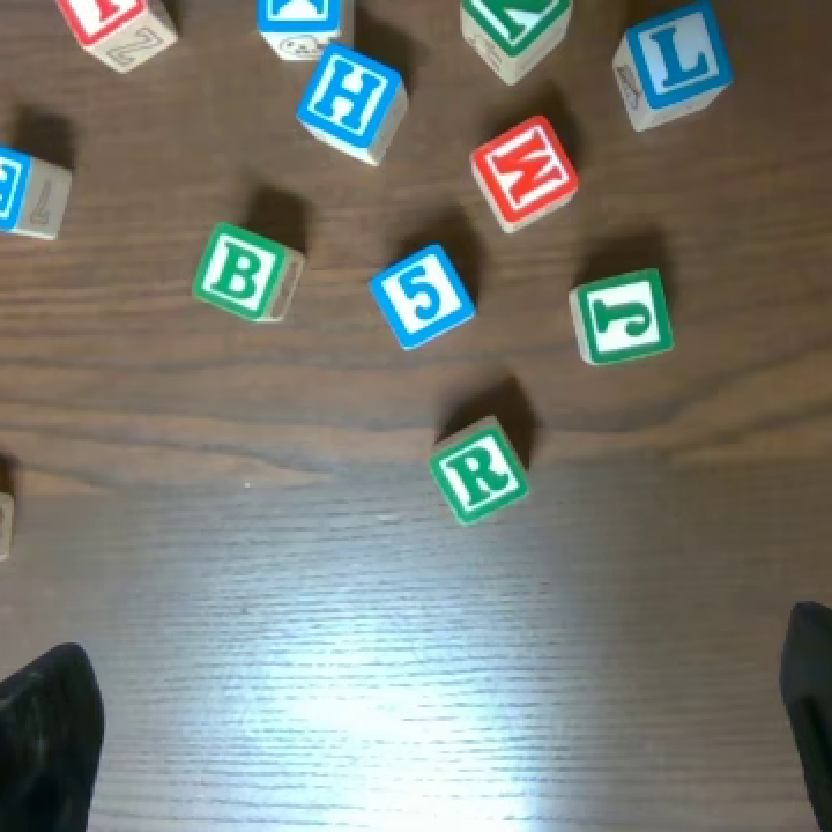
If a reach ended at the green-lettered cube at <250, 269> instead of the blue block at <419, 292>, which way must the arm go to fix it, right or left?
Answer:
right
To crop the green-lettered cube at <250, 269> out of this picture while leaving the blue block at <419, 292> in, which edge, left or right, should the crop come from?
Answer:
left
